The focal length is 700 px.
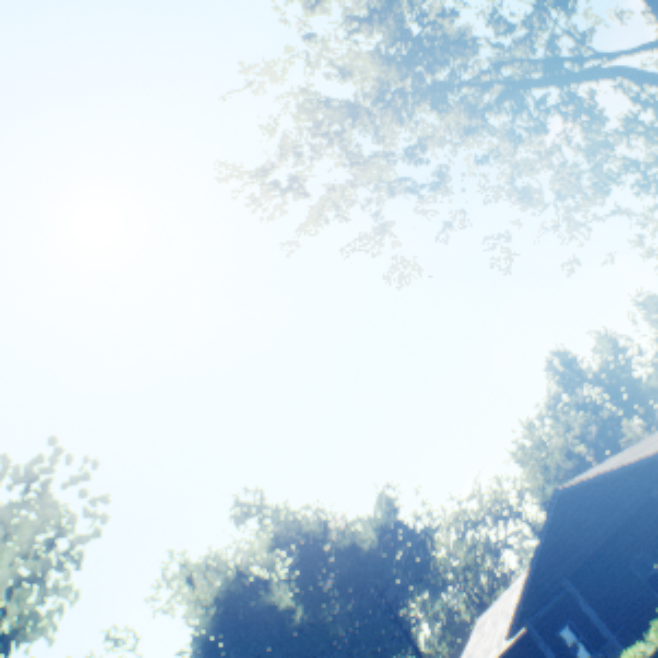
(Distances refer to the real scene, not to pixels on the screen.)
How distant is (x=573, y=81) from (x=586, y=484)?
13780mm

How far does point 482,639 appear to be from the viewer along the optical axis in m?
36.2

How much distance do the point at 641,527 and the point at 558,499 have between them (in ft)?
19.7

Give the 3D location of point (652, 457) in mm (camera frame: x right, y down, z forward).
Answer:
(10462, 4064, 21555)

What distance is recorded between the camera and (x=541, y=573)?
2555cm

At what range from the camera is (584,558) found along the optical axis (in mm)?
24207

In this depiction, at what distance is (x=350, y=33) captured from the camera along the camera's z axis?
15.7 metres

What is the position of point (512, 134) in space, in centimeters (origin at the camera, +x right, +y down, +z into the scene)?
(616, -652, 2187)

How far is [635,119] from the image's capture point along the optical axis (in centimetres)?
1776

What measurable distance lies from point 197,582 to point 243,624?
21.9 feet

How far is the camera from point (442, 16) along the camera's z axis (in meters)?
14.8

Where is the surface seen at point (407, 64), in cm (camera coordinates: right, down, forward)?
(191, -629, 1576)

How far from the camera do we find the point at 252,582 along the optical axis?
265ft

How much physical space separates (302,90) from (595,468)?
16859mm

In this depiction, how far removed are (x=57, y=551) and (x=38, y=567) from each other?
89cm

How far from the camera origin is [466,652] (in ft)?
123

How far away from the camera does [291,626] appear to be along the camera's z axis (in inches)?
3347
